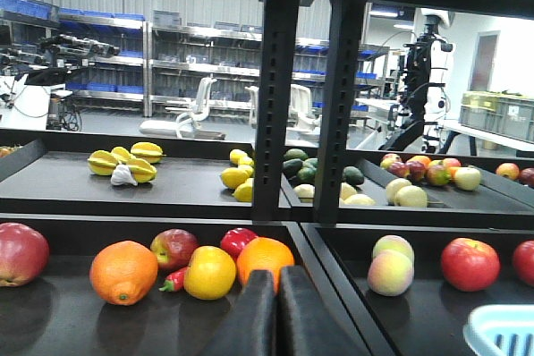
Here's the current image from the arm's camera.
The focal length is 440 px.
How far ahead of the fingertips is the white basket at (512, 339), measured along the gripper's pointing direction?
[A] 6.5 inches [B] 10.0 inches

[B]

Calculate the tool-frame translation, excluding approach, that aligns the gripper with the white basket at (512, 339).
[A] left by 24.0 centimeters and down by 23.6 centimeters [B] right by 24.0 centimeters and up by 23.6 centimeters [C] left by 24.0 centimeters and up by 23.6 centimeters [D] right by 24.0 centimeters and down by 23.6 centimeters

[D]

